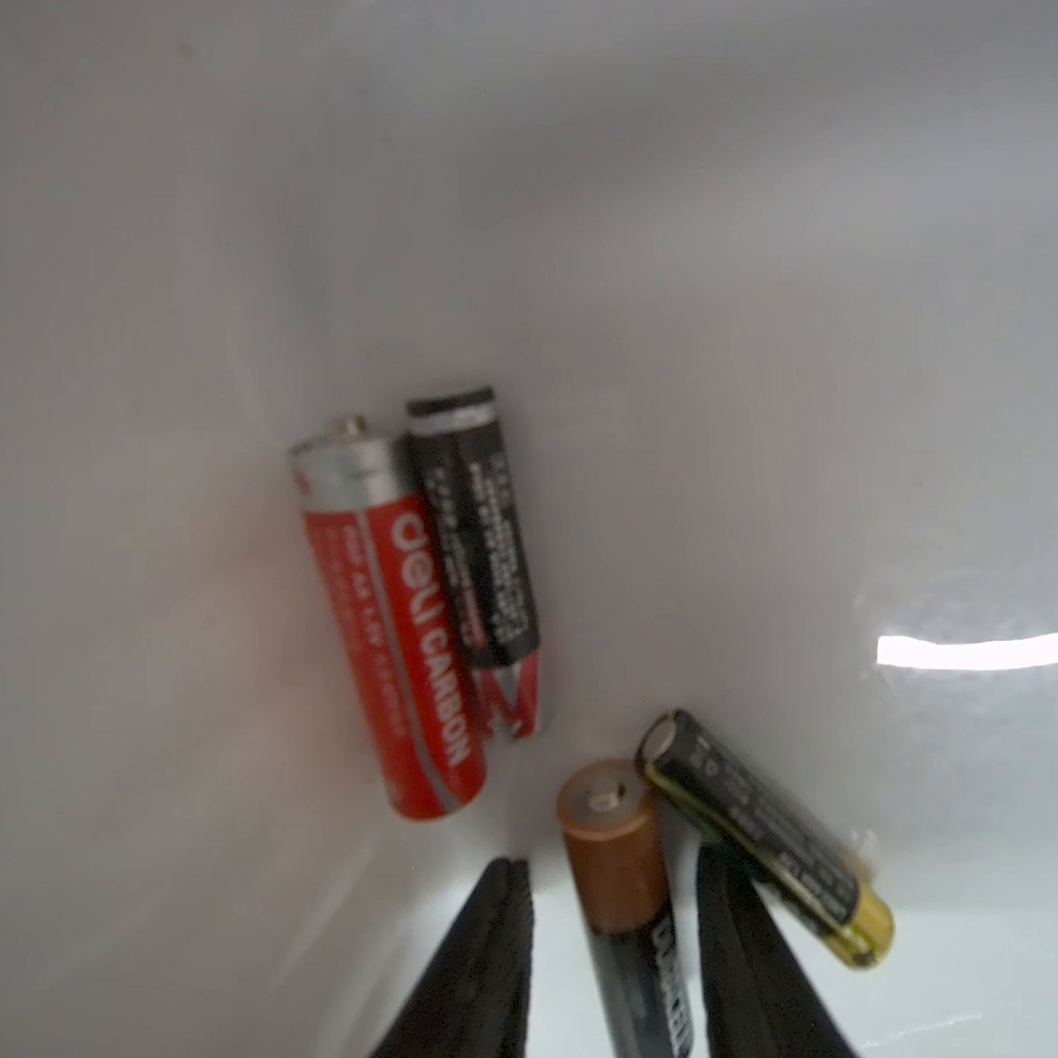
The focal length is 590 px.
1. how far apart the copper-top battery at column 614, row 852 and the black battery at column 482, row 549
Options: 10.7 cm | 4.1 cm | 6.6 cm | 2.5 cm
4.1 cm
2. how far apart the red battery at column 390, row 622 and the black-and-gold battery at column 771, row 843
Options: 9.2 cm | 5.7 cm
5.7 cm
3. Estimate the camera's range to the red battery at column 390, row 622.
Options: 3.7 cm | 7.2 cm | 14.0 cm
7.2 cm
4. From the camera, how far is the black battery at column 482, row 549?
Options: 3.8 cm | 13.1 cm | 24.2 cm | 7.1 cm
7.1 cm
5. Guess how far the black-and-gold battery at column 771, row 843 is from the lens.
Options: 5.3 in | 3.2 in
3.2 in
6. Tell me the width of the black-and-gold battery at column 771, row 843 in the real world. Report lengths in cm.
1.1 cm.
